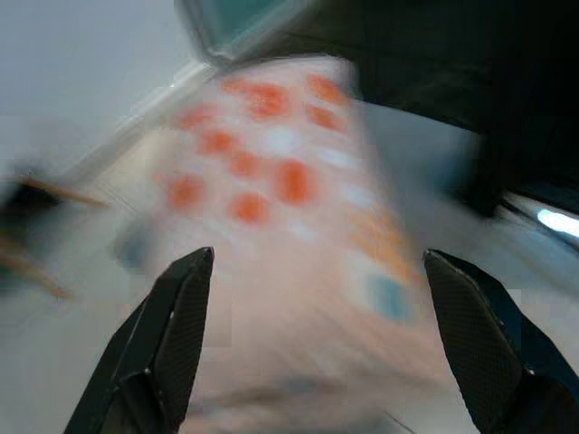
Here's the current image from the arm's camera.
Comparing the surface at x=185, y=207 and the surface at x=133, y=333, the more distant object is the surface at x=185, y=207.
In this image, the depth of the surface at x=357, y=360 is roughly 364mm.
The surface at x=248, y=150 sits 541mm from the camera.
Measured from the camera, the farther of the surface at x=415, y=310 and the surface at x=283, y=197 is the surface at x=283, y=197.
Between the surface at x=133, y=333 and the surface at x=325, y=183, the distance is 427mm.
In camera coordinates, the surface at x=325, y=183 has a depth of 489mm.
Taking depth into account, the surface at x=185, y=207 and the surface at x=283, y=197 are 140mm apart.
